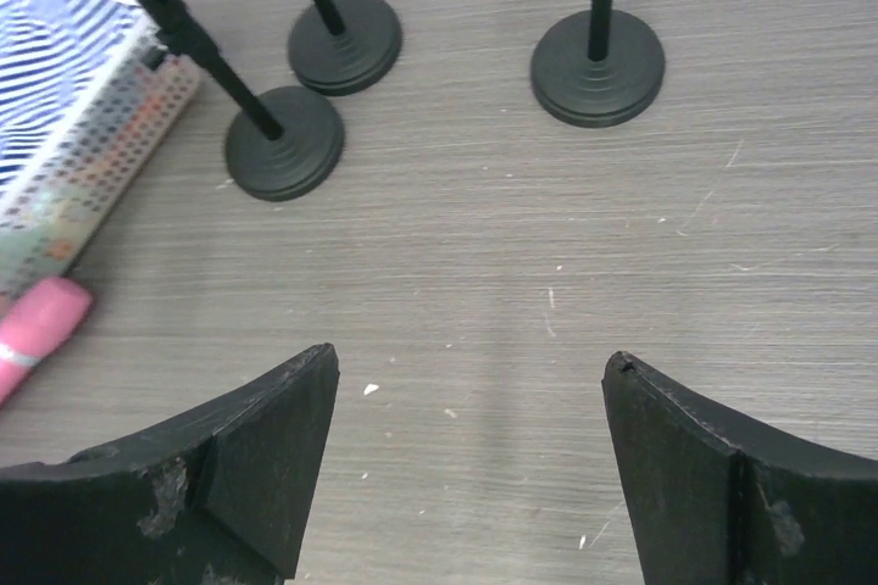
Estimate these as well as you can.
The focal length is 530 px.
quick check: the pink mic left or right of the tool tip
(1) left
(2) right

1

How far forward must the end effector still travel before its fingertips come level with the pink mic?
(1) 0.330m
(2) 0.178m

2

